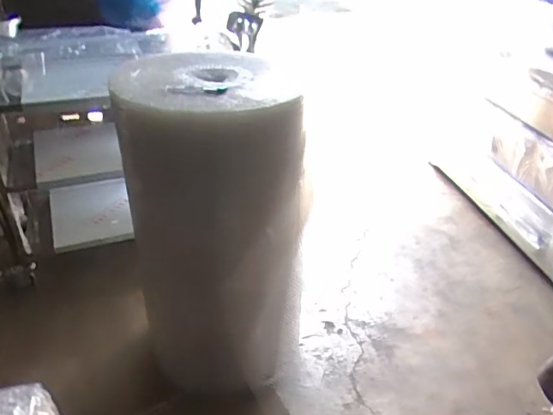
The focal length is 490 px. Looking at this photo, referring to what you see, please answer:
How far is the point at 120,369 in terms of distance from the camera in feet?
6.557

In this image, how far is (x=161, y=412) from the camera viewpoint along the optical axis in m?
1.609

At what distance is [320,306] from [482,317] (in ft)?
2.245

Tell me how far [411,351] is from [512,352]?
1.261 feet

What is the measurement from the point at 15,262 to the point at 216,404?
118.1 centimetres

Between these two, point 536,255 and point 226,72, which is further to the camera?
point 536,255

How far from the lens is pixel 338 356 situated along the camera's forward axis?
1.867m

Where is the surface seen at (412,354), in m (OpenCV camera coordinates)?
(0.530, 0.572, 1.884)

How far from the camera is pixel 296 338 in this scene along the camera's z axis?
5.442ft

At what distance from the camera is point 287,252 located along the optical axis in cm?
147.5

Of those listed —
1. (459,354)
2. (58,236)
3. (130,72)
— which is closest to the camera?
(130,72)

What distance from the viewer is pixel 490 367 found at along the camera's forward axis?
70.79 inches

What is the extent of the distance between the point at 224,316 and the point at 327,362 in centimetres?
53.5

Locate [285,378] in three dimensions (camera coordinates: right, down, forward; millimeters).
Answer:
(33, 589, 1695)

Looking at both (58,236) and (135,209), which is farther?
(58,236)

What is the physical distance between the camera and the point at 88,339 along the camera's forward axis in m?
1.995

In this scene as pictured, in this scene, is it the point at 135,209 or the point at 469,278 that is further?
the point at 469,278

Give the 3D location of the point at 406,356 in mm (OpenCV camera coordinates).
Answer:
(505, 577, 1879)

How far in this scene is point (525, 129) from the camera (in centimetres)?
219.7

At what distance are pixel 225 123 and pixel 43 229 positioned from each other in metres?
1.554

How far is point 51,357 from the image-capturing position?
1961 mm

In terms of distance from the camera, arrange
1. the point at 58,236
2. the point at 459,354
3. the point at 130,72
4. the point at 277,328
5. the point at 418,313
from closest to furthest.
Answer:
1. the point at 130,72
2. the point at 277,328
3. the point at 459,354
4. the point at 418,313
5. the point at 58,236

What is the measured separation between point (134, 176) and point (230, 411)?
81.9 cm
